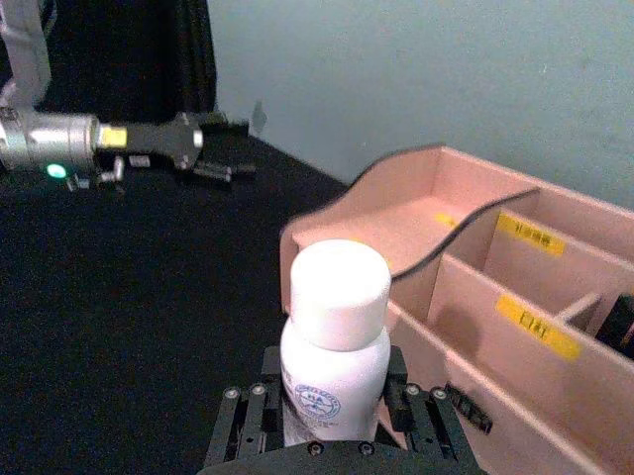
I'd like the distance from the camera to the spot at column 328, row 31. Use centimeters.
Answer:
60.1 cm
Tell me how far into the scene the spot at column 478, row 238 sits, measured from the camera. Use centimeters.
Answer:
29.3 cm
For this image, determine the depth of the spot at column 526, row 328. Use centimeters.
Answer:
23.0 cm
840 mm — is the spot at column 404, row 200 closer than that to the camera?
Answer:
yes
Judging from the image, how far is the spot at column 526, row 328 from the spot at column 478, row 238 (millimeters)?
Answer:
82 mm
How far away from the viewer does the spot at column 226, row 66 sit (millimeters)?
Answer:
931 mm
